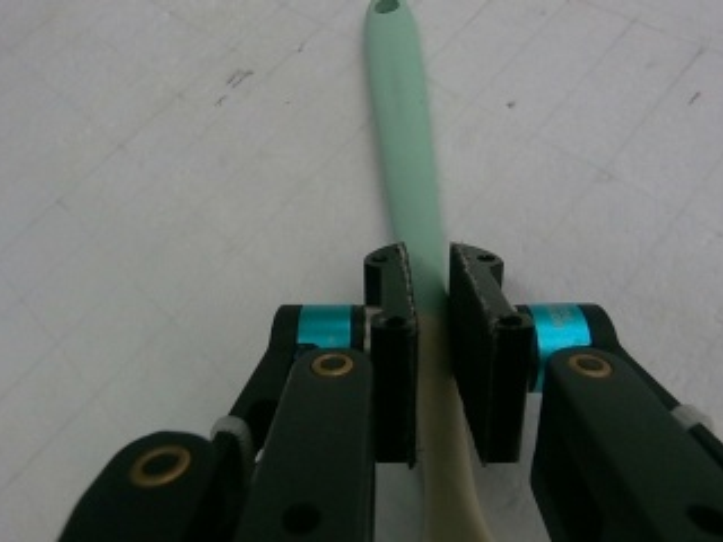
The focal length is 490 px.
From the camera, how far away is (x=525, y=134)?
0.12 m

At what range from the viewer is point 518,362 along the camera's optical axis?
7.0 centimetres

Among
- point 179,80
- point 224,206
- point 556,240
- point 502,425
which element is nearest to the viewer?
point 502,425

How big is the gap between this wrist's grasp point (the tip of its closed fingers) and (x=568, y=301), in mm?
32

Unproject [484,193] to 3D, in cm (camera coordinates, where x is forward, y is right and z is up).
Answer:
(12.0, 3.0, 1.9)

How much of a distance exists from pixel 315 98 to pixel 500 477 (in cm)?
11.1

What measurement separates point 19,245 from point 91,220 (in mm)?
22

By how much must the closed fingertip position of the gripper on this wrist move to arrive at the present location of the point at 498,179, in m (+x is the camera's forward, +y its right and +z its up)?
(0.009, 0.021, 0.029)

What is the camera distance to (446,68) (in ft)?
0.46

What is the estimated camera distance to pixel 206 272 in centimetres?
12.7

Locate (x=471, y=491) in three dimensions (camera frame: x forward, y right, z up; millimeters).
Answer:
(90, 20, -41)

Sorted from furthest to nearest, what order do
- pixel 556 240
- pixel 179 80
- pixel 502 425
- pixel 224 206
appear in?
pixel 179 80 → pixel 224 206 → pixel 556 240 → pixel 502 425

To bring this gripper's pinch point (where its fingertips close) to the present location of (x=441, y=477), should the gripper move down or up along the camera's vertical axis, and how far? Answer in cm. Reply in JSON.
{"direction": "down", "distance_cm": 3.2}

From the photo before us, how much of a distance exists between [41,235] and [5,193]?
25 millimetres

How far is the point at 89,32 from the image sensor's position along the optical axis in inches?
7.05

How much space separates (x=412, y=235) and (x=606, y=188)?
0.05 m

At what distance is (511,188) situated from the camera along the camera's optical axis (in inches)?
4.68

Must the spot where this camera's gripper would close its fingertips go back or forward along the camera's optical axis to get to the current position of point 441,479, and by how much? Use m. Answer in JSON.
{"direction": "back", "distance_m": 0.021}

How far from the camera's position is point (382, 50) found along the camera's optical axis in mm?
145

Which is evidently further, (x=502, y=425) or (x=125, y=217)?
(x=125, y=217)

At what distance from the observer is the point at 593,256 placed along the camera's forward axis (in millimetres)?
108

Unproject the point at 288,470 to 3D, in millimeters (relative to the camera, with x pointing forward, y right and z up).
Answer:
(49, -7, -20)

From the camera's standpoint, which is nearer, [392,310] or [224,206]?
[392,310]

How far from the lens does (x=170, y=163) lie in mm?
145

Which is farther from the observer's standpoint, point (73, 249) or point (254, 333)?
point (73, 249)

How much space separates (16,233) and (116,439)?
7.3 cm

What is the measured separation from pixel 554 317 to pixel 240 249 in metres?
0.08
